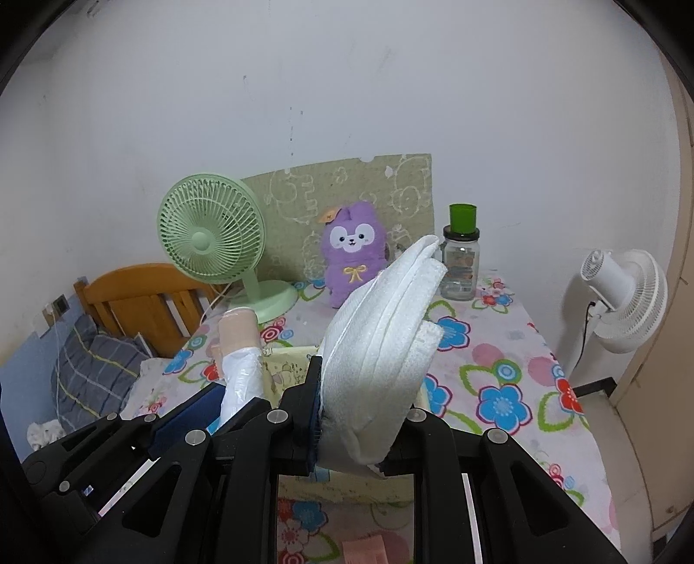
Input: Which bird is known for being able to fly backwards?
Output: The hummingbird
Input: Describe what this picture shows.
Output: A black gripper holds a folded white cloth over a table with a floral cover, with a green fan, a purple plush toy and a glass jar behind it and a white fan off to the right.
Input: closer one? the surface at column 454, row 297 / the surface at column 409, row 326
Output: surface at column 409, row 326
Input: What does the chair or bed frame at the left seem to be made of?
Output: It seems to be made of wood.
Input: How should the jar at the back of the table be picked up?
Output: Grip it gently but firmly around its body and keep it upright, since it looks like glass and could break.
